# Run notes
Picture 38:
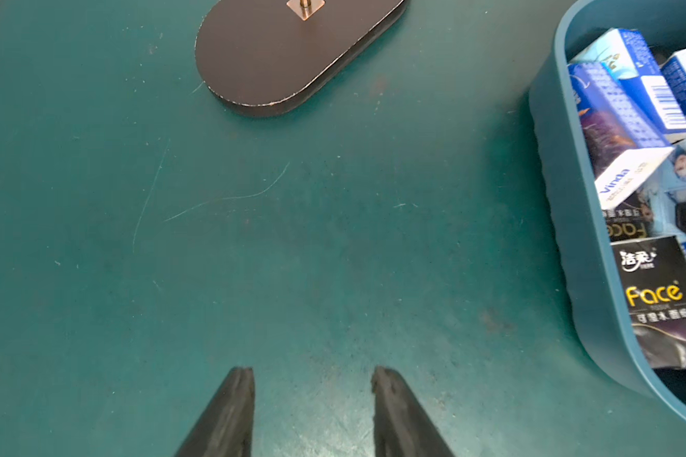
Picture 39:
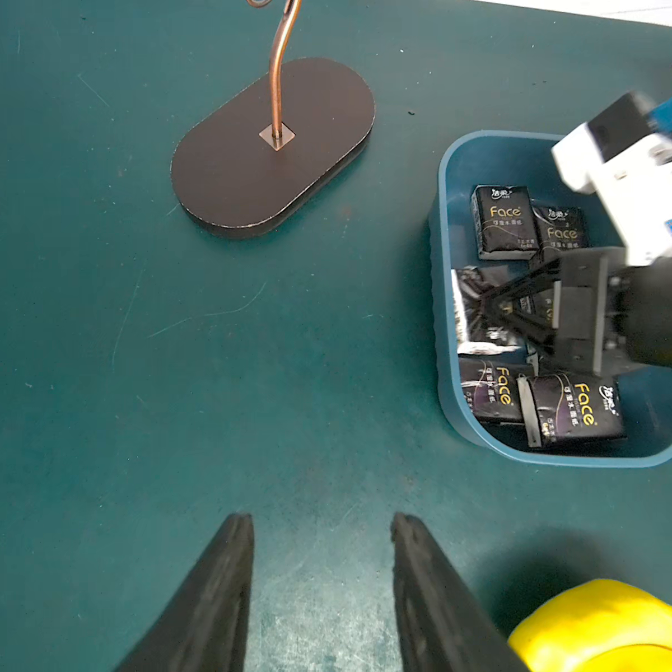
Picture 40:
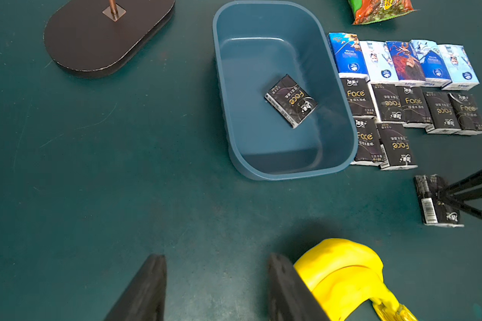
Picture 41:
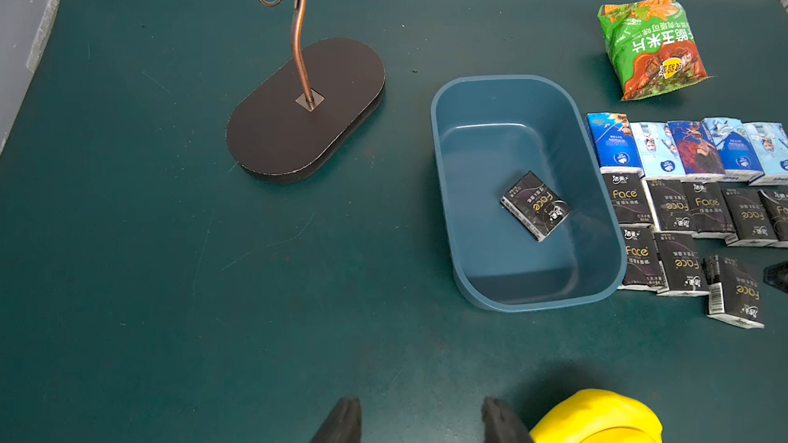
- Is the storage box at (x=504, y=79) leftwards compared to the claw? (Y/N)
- N
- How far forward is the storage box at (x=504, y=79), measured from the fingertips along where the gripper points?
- 32.4 cm
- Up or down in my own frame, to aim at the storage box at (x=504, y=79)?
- up
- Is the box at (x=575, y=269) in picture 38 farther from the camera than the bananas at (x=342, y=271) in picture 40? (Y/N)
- N
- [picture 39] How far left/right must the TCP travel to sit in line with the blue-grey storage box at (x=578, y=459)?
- 15.7 cm right
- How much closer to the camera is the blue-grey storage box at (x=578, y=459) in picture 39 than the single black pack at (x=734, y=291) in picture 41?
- 9.5 cm
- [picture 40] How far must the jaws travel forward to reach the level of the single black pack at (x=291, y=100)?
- 28.1 cm
